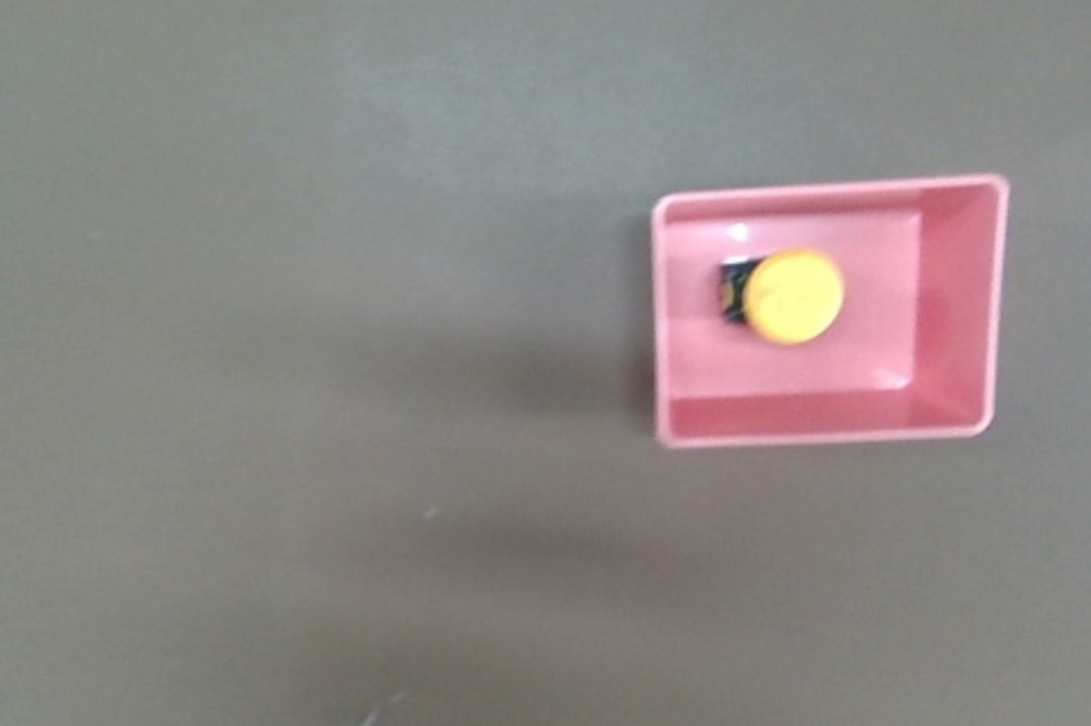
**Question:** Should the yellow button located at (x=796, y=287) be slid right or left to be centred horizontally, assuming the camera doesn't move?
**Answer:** left

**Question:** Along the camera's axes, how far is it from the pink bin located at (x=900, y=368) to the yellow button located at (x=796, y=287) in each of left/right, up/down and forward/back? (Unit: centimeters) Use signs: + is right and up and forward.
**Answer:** -8.1, +2.5, -8.2

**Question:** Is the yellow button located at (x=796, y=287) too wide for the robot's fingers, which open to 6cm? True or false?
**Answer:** False.

